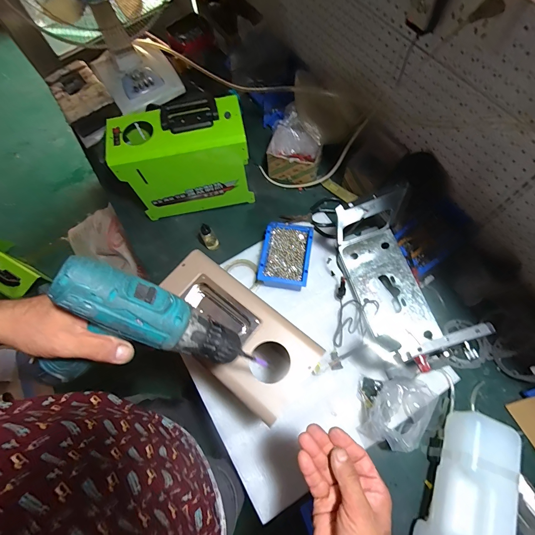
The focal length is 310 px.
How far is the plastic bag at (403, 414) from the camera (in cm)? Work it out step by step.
Opposite edges: (420, 380), (389, 448)
True span ≈ 15.0 cm
Span in the image = √((420 − 389)² + (448 − 380)²) = 75 px
Distance from the camera = focal length × true span / span in the image = 310 × 15.0 / 75 = 62.0 cm
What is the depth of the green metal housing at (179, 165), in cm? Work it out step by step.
Opposite edges: (104, 160), (246, 135)
True span ≈ 36.7 cm
Span in the image = √((246 − 104)² + (160 − 135)²) = 144 px
Distance from the camera = focal length × true span / span in the image = 310 × 36.7 / 144 = 79.0 cm
